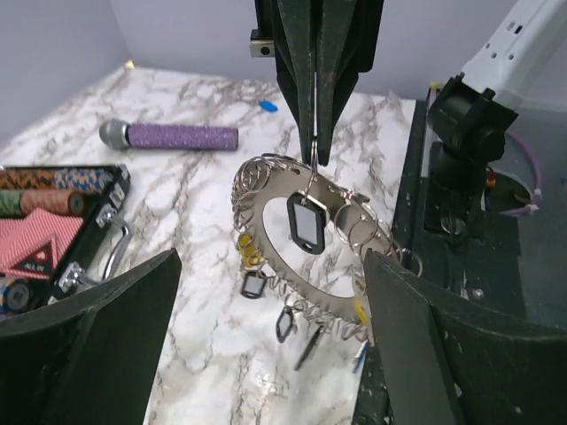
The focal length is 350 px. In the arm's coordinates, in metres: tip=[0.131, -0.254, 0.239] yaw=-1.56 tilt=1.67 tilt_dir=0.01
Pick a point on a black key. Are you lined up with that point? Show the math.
Black key: pixel (307, 217)
Where the gripper would land if lowered straight down: (293, 417)
Gap right in the image ≈ 0.017 m
Gap up in the image ≈ 0.041 m
Image right, in the arm's axes = (cos(yaw), sin(yaw)) = (cos(-1.56), sin(-1.56)) = (0.011, -1.000)
Image up, in the arm's axes = (-sin(yaw), cos(yaw)) = (1.000, 0.011)
Move = gap right × image right + gap up × image up = 0.017 × (0.011, -1.000) + 0.041 × (1.000, 0.011) = (0.041, -0.017) m
Target = tip + move = (0.131, -0.254) + (0.041, -0.017) = (0.172, -0.271) m
Distance to move = √(0.041² + (-0.017)²) = 0.044 m
Lined up (within 0.02 m)? 0.044 ≥ 0.02, so no
